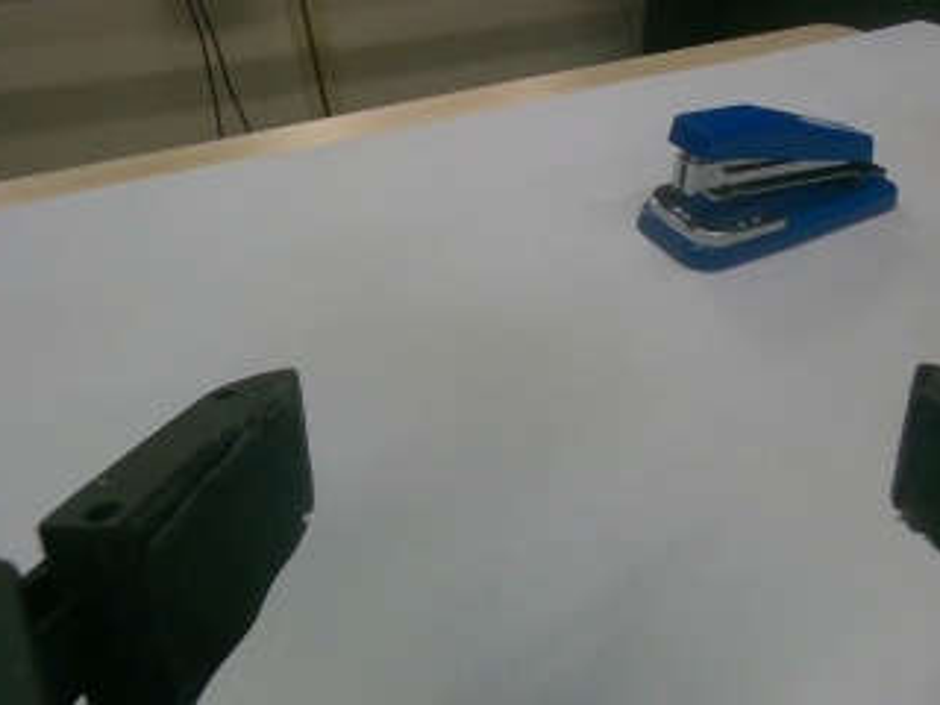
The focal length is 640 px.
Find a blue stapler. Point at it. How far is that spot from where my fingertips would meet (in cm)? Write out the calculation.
Where the fingertips would meet: pixel (592, 395), depth: about 11.4 cm
Blue stapler: pixel (776, 180), depth: about 29.7 cm
Ahead = object depth - fingertip depth = 29.7 - 11.4 = 18.3 cm
Right of the fingertips: about 10.2 cm
Down from the fingertips: about -8.8 cm
Distance = sqrt(ahead^2 + right^2 + down^2) = sqrt(18.3^2 + 10.2^2 + (-8.8)^2) = 22.7 cm
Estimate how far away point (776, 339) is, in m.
0.251
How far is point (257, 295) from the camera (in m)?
0.275
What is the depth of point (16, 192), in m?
0.396
